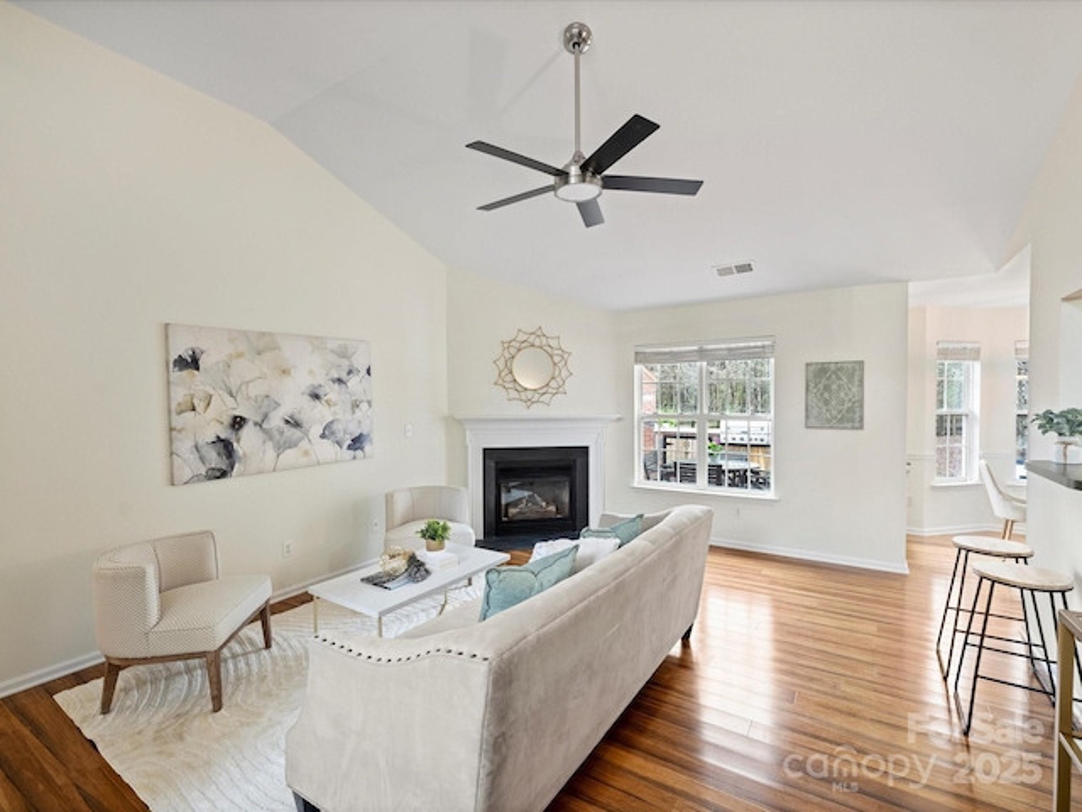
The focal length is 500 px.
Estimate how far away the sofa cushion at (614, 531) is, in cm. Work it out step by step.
Opposite edges: (579, 537), (643, 521)
Actual size ≈ 33.2 cm
Size in pixels = √((643 - 579)² + (537 - 521)²) = 66 px
Depth = focal length · actual size / size in pixels = 500 · 33.2 / 66 = 251.5 cm
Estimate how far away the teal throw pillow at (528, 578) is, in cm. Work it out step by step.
Opposite edges: (483, 597), (578, 550)
Actual size ≈ 39.2 cm
Size in pixels = √((578 - 483)² + (597 - 550)²) = 106 px
Depth = focal length · actual size / size in pixels = 500 · 39.2 / 106 = 184.9 cm
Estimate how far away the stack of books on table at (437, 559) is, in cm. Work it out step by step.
Opposite edges: (416, 556), (459, 556)
Actual size ≈ 27.3 cm
Size in pixels = 459 - 416 = 43 px
Depth = focal length · actual size / size in pixels = 500 · 27.3 / 43 = 317.4 cm
